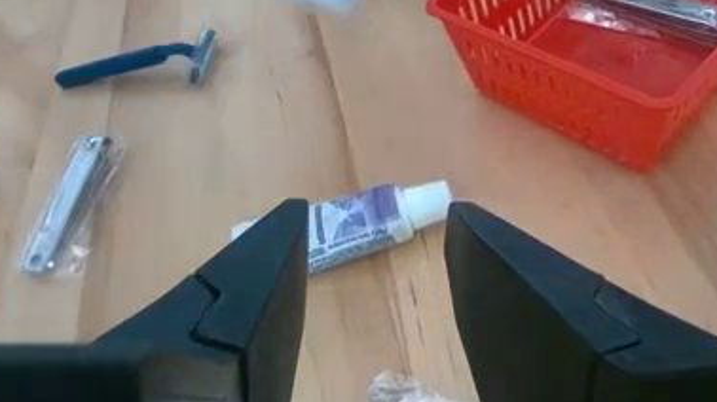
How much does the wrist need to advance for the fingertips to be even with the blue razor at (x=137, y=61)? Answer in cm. For the fingertips to be even with the blue razor at (x=137, y=61), the arm must advance 27.4 centimetres.
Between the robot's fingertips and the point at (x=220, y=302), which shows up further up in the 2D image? In the 2D image, the robot's fingertips appear further up.
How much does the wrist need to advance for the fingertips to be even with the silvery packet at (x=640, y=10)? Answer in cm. For the fingertips to be even with the silvery packet at (x=640, y=10), the arm must advance 20.2 centimetres.
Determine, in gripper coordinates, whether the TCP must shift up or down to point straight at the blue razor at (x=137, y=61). To aim directly at the blue razor at (x=137, y=61), the end effector must shift, in its own frame, down.
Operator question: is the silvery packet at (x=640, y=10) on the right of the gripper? yes
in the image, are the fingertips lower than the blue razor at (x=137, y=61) Yes.
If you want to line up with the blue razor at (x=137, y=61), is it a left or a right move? To reach the blue razor at (x=137, y=61), the hand has to go left.
